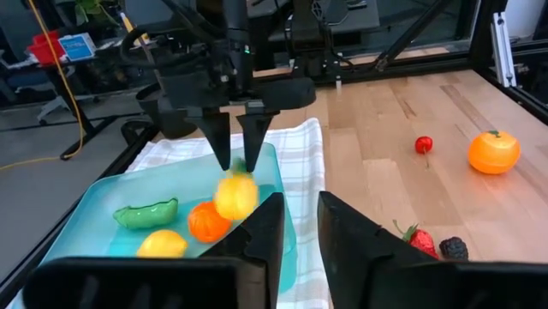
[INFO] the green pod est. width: 3.0cm
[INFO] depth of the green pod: 36.3cm
